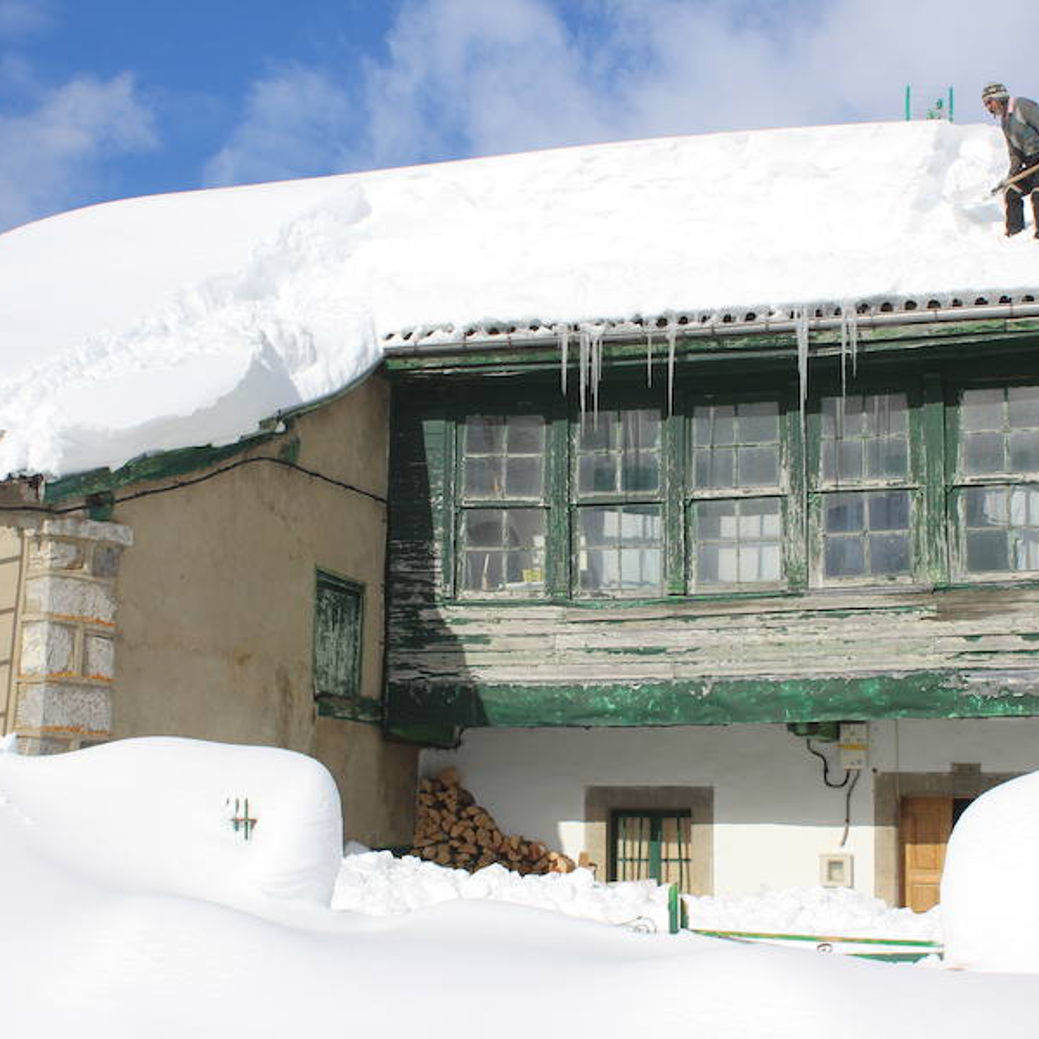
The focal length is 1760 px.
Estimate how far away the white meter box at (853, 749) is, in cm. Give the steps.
Edges: (853, 722), (853, 770)
Physical size ≈ 33.1 cm
Size in the image = 770 - 722 = 48 px
Depth = focal length * physical size / size in the image = 1760 * 33.1 / 48 = 1213.7 cm
